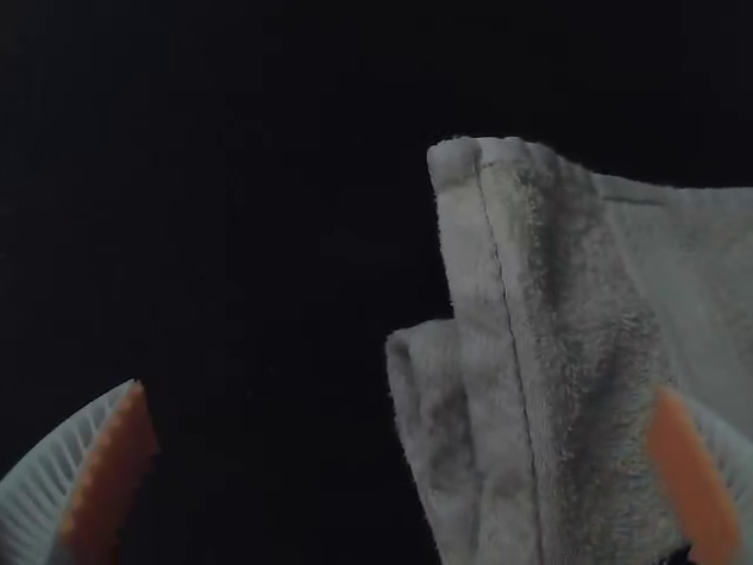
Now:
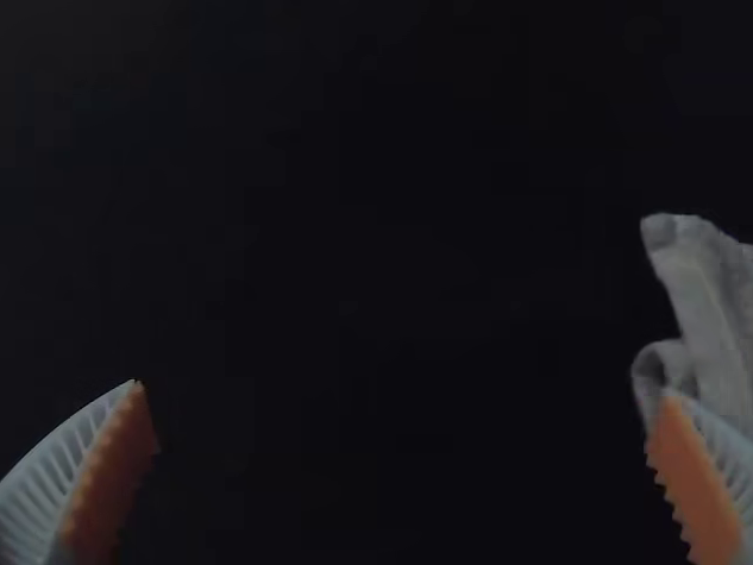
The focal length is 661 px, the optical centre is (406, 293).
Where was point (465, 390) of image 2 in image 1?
[331, 359]
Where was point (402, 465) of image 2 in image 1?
[253, 453]
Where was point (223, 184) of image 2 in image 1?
[69, 119]
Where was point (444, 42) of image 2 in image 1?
out of view
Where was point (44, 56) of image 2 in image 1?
out of view
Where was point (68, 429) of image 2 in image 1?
on the gripper
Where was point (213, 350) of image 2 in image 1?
[47, 315]
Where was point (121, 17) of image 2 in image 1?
out of view
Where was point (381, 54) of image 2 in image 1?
out of view
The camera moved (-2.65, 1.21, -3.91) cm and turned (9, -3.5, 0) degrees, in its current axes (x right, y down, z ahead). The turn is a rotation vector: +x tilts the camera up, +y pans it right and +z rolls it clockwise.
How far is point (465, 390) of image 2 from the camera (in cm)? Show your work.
Match in image 1: (331, 359)
Lens distortion: small
Without the rotation = (331, 359) rotated by (-9, 3.5, 0) degrees = (370, 466)
Shift in x = 370 - 465 = -95 px
Pixels from centre = 370 - 406 = -36 px
Depth = (focal length × move right - pixels from centre × move ahead) / shift = (661 × (-2.65) - (-36) × (-3.91)) / (-95) = (-1751.65 - 140.76) / (-95) = -1892.41 / (-95) = 19.9 cm
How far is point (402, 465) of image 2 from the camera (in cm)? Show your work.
Match in image 1: (253, 453)
Lens distortion: too large to triangulate
Depth ≈ 18.3 cm
